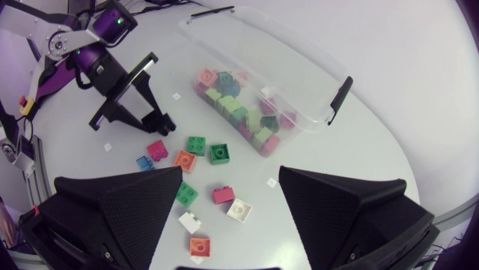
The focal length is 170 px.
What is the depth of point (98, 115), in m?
0.212
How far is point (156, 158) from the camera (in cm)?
27.9
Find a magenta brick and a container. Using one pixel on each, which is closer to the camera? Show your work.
Magenta brick: pixel (223, 195), depth ≈ 25.2 cm
Container: pixel (272, 93), depth ≈ 18.0 cm
Depths: 18.0 < 25.2
Closer: container
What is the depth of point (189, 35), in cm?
22.8
